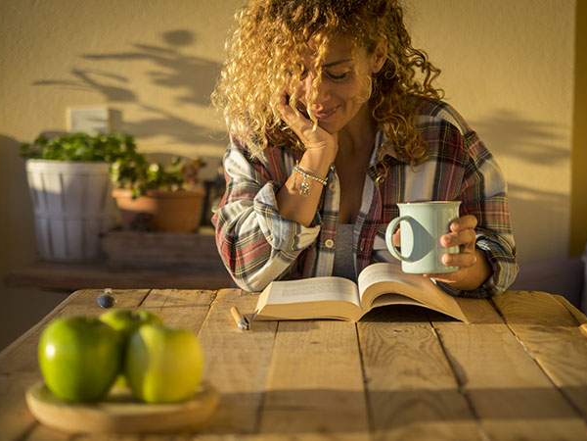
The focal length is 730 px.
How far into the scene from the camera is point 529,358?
3.63 ft

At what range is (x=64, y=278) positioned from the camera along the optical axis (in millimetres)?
2598

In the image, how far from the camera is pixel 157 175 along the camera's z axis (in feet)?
9.06

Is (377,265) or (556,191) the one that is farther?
(556,191)

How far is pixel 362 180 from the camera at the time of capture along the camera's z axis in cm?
182

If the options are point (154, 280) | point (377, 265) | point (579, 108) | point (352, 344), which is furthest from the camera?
point (579, 108)

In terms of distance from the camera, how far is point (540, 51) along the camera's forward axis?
2.88 meters

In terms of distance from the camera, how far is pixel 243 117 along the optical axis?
179cm

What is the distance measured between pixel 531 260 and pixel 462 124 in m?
1.33

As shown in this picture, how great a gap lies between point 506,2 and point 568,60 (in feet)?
1.09

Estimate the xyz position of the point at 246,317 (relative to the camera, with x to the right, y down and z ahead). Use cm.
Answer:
(-8, 17, 128)

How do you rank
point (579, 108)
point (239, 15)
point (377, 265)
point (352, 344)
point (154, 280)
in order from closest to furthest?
point (352, 344), point (377, 265), point (239, 15), point (154, 280), point (579, 108)

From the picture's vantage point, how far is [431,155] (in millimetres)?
1752

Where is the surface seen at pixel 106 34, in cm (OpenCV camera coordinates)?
(-77, -76, 299)

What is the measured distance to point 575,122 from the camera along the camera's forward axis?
310 cm

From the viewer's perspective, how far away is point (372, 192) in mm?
1730

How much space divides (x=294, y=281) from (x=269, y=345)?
0.36m

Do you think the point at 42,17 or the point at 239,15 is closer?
the point at 239,15

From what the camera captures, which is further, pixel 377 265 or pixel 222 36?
pixel 222 36

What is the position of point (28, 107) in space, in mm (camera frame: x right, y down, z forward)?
(-1103, -471, 3019)

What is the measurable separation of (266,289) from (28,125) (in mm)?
1942

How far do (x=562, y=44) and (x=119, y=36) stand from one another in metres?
1.77

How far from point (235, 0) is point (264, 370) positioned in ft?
7.30
